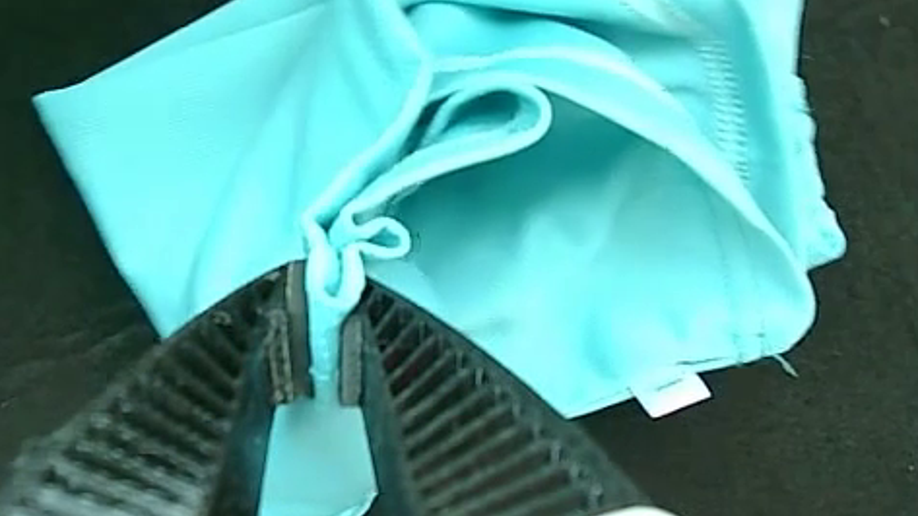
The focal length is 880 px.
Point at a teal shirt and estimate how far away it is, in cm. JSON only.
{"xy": [519, 105], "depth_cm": 16.2}
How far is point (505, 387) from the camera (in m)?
0.10
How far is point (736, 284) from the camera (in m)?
0.18
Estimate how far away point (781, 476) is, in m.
0.23
